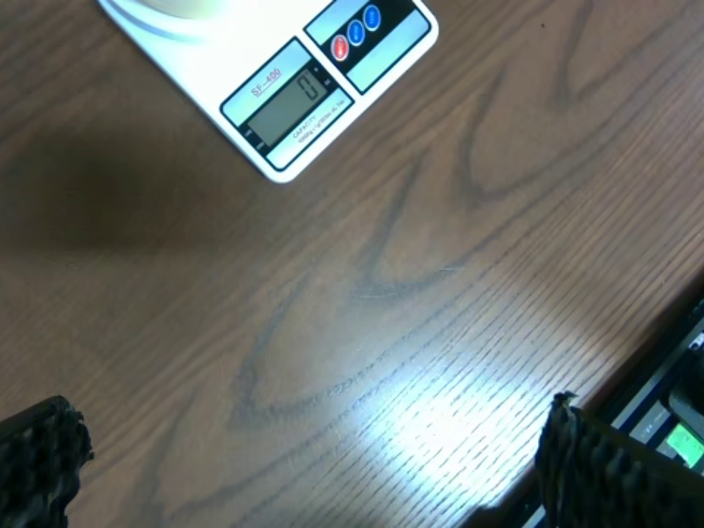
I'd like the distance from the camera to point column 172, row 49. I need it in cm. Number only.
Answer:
28.2
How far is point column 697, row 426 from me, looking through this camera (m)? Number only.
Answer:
0.323
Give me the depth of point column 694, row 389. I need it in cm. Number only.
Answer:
31.7
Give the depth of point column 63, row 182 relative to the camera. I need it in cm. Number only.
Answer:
29.0
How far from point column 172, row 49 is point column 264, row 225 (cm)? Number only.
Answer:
12.1
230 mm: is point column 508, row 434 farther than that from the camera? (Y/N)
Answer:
Y
